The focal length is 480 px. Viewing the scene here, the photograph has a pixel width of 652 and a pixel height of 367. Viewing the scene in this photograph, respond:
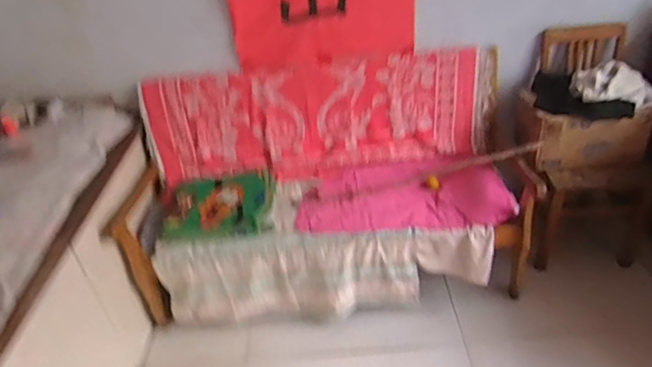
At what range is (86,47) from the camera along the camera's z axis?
6.062 ft

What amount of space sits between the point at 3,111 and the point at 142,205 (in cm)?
68.6

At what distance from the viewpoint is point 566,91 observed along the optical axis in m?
1.71

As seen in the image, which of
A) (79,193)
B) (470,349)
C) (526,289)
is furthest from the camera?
(526,289)

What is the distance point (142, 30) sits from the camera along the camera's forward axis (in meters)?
1.81

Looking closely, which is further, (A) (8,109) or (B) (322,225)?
(A) (8,109)

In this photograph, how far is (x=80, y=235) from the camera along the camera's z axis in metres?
1.47

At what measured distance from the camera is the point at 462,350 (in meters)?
1.68

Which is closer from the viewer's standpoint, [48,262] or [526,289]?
[48,262]

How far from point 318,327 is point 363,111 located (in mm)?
849

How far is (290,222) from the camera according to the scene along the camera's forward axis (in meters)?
1.72

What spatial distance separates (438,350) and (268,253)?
682 millimetres

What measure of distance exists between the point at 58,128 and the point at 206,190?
60.2cm

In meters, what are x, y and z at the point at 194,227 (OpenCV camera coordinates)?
(-0.476, 0.159, 1.754)

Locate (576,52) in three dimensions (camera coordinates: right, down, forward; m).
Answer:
(0.939, -0.489, 1.811)

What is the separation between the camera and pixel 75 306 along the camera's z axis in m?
1.41

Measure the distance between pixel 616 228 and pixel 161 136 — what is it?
1.83 m

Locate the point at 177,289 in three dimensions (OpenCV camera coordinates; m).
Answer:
(-0.541, 0.385, 1.762)

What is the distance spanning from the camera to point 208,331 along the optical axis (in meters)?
1.80

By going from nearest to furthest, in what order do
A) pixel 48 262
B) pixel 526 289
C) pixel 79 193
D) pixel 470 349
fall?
pixel 48 262 < pixel 79 193 < pixel 470 349 < pixel 526 289

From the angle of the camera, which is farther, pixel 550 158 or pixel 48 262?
pixel 550 158

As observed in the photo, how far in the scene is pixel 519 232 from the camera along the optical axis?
68.12 inches

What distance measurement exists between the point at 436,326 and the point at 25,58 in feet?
6.03
